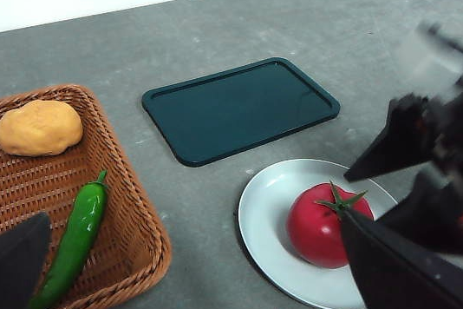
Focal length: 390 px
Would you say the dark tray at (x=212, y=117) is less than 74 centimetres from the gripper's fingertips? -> Yes
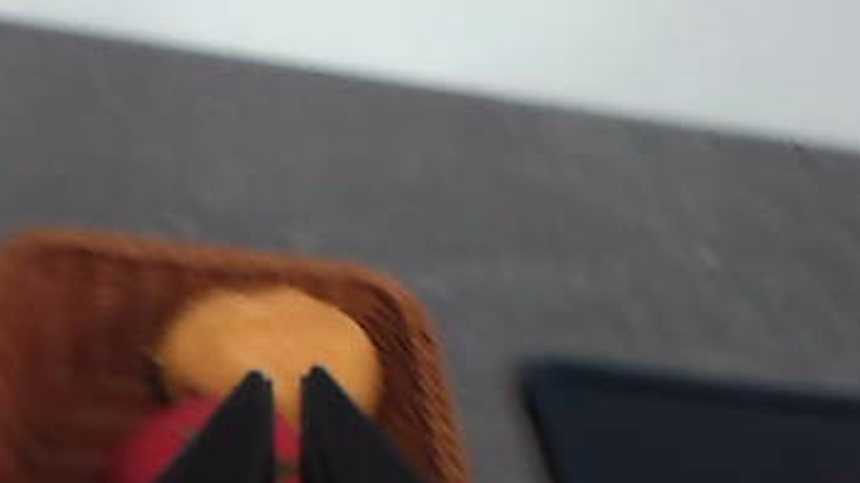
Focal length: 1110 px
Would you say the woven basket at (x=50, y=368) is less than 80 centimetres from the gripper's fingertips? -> Yes
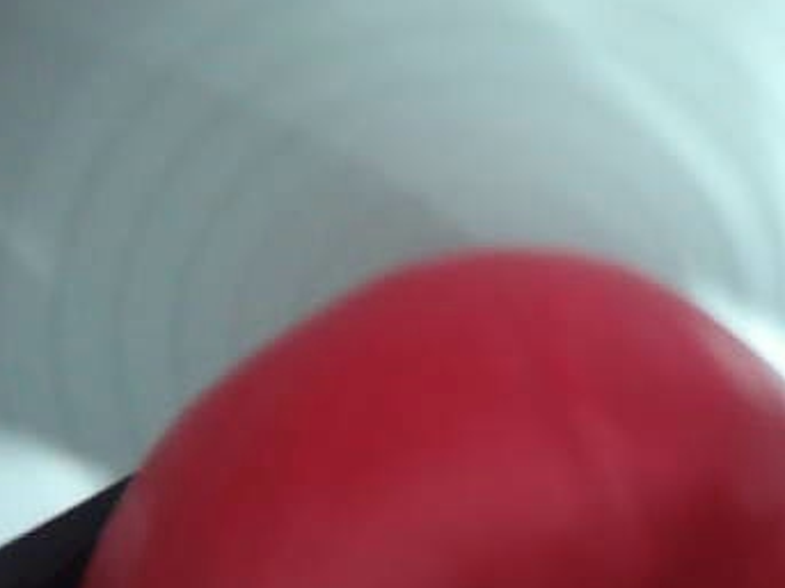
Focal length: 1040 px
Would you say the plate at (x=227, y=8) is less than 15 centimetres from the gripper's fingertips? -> Yes
